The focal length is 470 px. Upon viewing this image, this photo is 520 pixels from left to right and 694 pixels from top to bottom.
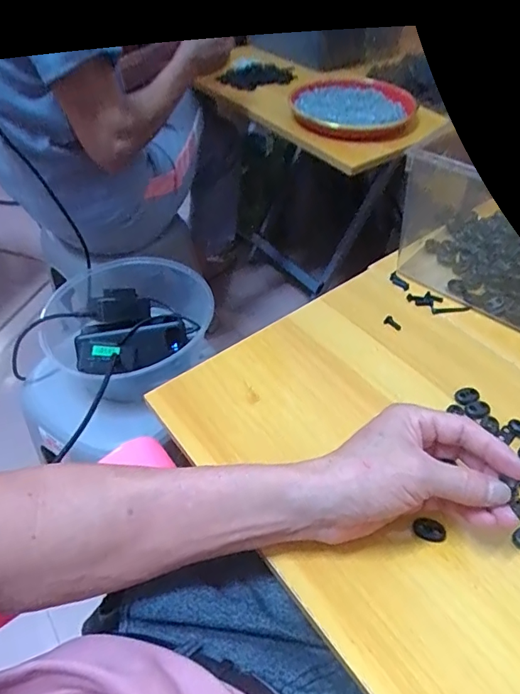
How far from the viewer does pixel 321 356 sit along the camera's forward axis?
0.444 m

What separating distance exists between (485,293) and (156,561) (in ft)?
1.373

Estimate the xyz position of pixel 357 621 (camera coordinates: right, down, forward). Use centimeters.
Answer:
(6.3, 17.8, 30.8)

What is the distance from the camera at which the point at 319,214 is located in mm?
1237

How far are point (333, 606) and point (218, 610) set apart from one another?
0.081 metres

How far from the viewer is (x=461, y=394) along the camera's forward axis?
1.390 ft

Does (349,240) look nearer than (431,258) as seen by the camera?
No

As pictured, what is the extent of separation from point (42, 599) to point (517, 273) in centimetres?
51.9

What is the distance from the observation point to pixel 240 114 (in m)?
1.187

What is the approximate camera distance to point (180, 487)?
304 mm

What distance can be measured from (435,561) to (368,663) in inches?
3.22

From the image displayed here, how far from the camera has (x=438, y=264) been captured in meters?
0.550

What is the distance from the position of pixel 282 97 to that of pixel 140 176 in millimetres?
425

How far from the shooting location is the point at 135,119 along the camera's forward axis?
2.169ft

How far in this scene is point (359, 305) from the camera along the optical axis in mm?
501

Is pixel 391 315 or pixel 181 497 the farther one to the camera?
pixel 391 315

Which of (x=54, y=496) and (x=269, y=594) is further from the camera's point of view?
(x=269, y=594)

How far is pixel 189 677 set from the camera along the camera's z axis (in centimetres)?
27.2

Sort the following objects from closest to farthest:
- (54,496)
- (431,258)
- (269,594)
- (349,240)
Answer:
(54,496)
(269,594)
(431,258)
(349,240)

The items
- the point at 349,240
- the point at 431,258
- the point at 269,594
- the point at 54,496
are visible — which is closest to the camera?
the point at 54,496

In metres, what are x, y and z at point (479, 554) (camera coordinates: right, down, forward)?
(0.155, 0.147, 0.335)

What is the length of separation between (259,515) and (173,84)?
0.688 meters

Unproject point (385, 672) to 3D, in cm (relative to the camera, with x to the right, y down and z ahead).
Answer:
(7.7, 19.9, 28.9)
